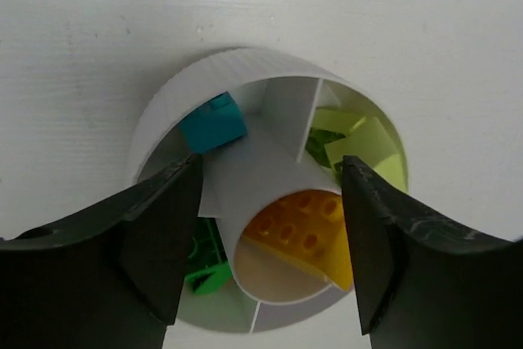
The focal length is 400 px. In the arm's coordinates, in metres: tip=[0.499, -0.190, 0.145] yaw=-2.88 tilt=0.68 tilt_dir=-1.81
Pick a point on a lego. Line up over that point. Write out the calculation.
Lego: pixel (215, 124)
Going straight down, the gripper lands at: (228, 112)
Error right in the image ≈ -0.007 m
Error up in the image ≈ -0.006 m
Image right, in the arm's axes = (cos(yaw), sin(yaw)) = (cos(-2.88), sin(-2.88)) = (-0.966, -0.259)
Image up, in the arm's axes = (-sin(yaw), cos(yaw)) = (0.259, -0.966)
Move = error right × image right + error up × image up = -0.007 × (-0.966, -0.259) + (-0.006) × (0.259, -0.966) = (0.005, 0.008) m
Goal = tip + move = (0.499, -0.190) + (0.005, 0.008) = (0.504, -0.182) m
Distance to move = √(0.005² + 0.008²) = 0.009 m
Already lined up (within 0.02 m)? 0.009 < 0.02, so yes
